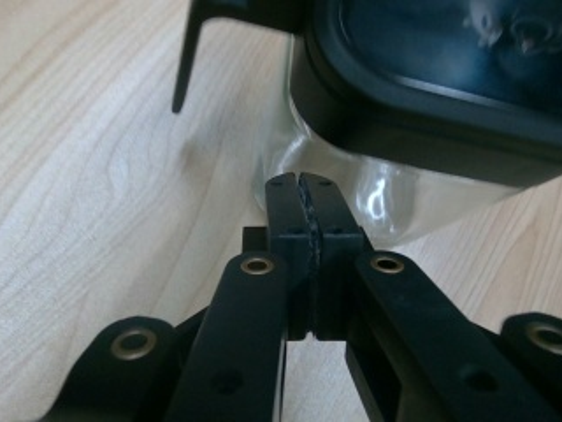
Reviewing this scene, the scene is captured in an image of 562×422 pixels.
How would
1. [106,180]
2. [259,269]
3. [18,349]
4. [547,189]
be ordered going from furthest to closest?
1. [547,189]
2. [106,180]
3. [18,349]
4. [259,269]

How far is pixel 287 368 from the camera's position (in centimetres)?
13.6

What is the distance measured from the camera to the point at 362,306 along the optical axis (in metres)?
0.07

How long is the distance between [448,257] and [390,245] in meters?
0.03

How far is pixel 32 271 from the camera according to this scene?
0.419 ft

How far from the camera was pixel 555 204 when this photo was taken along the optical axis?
0.18 m

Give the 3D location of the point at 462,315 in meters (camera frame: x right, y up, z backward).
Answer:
(0.029, -0.017, -0.062)

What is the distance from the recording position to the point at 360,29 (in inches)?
3.15

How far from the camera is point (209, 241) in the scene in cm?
14.3

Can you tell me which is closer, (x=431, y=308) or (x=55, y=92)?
(x=431, y=308)

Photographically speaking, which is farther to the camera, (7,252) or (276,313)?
(7,252)

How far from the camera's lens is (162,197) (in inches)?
5.69

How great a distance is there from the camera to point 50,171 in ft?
0.46

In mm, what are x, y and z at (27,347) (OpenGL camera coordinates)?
(-83, -44, -121)

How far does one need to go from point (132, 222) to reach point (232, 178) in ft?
0.14

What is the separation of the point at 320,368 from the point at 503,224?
10.5 centimetres

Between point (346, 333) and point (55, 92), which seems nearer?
point (346, 333)

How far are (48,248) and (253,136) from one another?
8.8cm

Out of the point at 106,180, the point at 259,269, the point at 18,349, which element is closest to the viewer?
the point at 259,269

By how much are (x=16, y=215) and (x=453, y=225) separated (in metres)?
0.17

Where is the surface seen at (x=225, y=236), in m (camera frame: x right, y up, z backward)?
(-0.021, -0.010, -0.145)

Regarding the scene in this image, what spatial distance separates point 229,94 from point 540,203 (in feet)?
0.50

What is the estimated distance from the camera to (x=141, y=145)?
149mm
